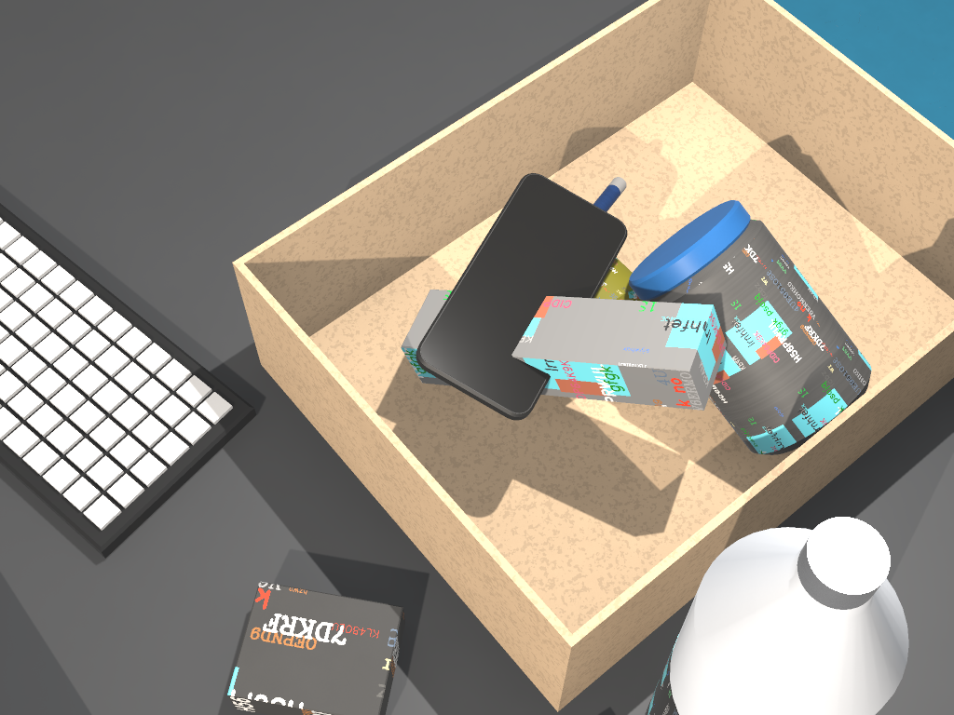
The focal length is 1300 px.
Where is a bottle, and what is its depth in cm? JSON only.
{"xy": [790, 628], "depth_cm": 49.3}
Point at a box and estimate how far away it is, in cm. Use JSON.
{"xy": [316, 654], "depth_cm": 73.8}
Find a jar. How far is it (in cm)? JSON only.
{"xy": [762, 329], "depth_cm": 75.2}
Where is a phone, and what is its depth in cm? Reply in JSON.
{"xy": [512, 290], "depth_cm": 77.7}
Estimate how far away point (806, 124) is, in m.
0.911
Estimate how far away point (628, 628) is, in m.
0.716
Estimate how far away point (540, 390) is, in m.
0.754
